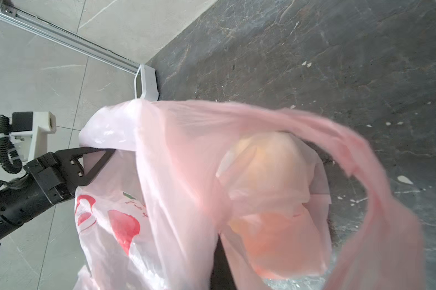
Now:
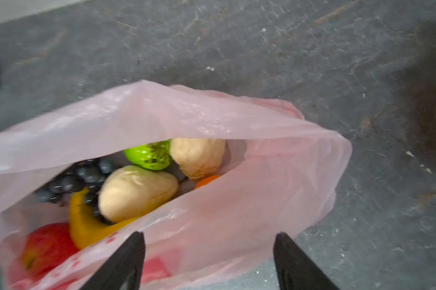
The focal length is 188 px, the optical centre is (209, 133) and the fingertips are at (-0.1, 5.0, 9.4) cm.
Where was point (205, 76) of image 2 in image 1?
[299, 75]
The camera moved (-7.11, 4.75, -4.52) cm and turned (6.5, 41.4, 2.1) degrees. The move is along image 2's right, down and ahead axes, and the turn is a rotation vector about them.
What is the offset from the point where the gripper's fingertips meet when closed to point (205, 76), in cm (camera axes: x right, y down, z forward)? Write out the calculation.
Match in image 1: (299, 75)
Lens distortion: small
Corrected for the turn = (299, 75) rotated by (-6.5, -41.4, -2.1) degrees = (154, 101)
Disparity in x = 154 − 205 = -51 px
Pixels from centre = 154 − 209 = -55 px
Depth = (focal length × move right − pixels from centre × move ahead) / disparity = (188 × (-7.11) − (-55) × (-4.52)) / (-51) = (-1336.68 − 248.6) / (-51) = -1585.28 / (-51) = 31.1 cm
Right of the camera ≈ -0.7 cm
Down from the camera ≈ -9.0 cm
From the fingertips = (right, down, depth) − fingertips = (-0.7, -9.0, 31.1) − (-0.1, 5.0, 9.4) = (-0.6, -14.0, 21.7) cm
Between the fingers? no
